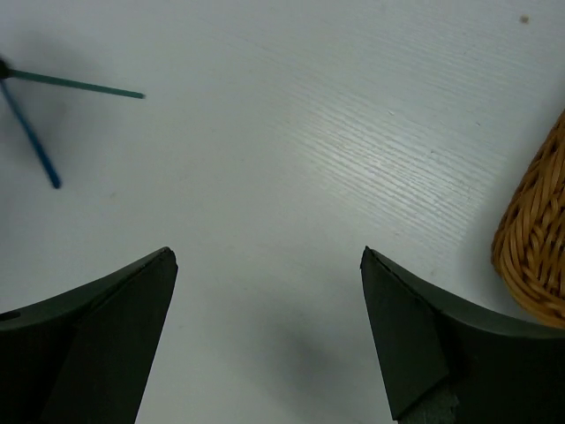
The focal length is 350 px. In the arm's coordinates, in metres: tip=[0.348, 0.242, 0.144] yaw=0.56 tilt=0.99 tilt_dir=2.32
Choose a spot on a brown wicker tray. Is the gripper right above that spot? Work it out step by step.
Brown wicker tray: at (528, 243)
Where the gripper would land: (321, 250)
Gap right in the image ≈ 0.128 m
Gap up in the image ≈ 0.006 m
Image right, in the arm's axes = (cos(yaw), sin(yaw)) = (cos(0.56), sin(0.56)) = (0.847, 0.531)
Image up, in the arm's axes = (-sin(yaw), cos(yaw)) = (-0.531, 0.847)
Move = gap right · image right + gap up · image up = 0.128 · (0.847, 0.531) + 0.006 · (-0.531, 0.847) = (0.105, 0.073) m
New position = tip + move = (0.348, 0.242) + (0.105, 0.073) = (0.453, 0.315) m
Length of the move = √(0.105² + 0.073²) = 0.128 m
Lined up (within 0.02 m)? 0.128 ≥ 0.02, so no
